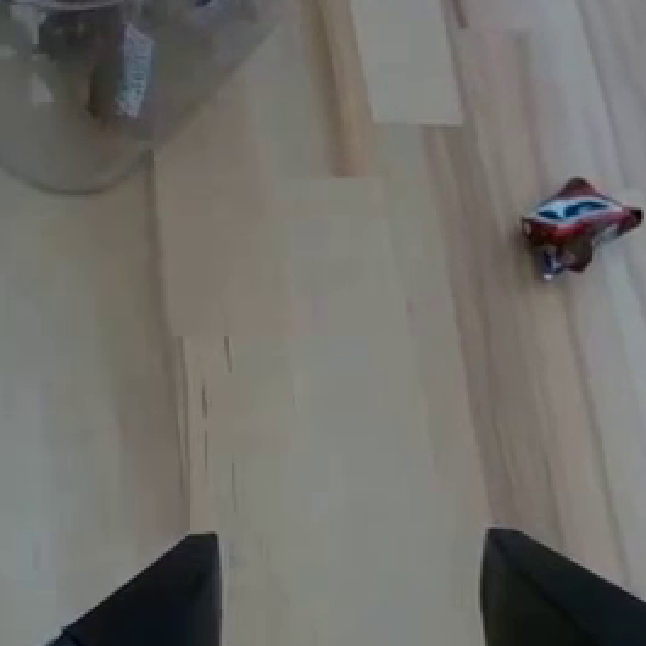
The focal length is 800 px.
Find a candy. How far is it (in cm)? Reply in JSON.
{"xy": [578, 220], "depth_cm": 30.9}
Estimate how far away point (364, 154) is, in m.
0.323
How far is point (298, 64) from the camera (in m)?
0.330
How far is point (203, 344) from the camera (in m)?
0.288
